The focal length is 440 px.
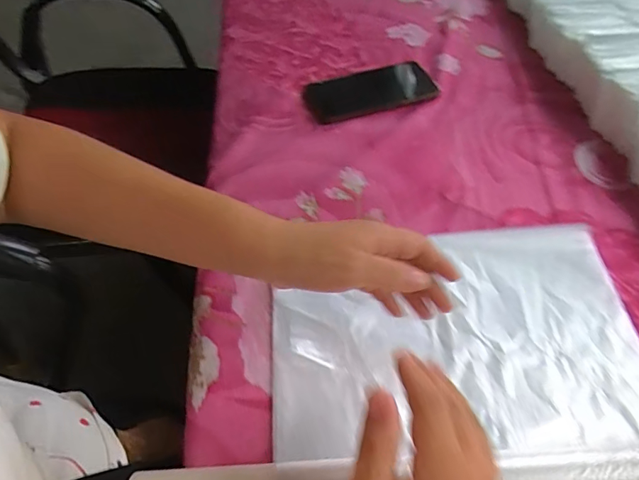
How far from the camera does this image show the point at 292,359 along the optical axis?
1.186 feet

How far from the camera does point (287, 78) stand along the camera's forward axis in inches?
23.11

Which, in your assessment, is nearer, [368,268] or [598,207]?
[368,268]

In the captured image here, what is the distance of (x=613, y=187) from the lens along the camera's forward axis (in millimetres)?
478

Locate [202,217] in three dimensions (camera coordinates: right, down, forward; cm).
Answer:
(-7.6, -1.4, 28.8)

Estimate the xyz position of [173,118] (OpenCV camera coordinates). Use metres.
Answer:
(-0.295, -0.244, 0.896)

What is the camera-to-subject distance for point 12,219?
12.60 inches

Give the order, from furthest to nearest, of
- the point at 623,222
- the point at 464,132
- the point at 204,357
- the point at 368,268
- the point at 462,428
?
the point at 464,132 > the point at 623,222 > the point at 204,357 > the point at 368,268 > the point at 462,428

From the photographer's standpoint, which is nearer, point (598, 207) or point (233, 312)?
point (233, 312)

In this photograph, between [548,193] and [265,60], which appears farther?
[265,60]

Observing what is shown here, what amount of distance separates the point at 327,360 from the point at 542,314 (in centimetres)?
19.3

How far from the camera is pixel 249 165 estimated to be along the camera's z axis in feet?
1.622

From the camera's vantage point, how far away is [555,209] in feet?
1.500

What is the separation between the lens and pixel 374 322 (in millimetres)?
381

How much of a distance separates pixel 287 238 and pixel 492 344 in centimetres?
20.8

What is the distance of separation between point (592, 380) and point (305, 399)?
23.1 cm

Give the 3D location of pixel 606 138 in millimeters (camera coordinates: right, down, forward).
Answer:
(336, -119, 519)

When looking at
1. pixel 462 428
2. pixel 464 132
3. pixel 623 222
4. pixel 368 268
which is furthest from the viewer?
pixel 464 132

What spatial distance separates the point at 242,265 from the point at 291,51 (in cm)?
41.2

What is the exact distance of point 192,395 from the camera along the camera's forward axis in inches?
14.20

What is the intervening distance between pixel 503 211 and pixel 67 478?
43.7 cm

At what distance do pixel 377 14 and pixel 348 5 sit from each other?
0.046 m

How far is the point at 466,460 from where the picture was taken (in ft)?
0.658
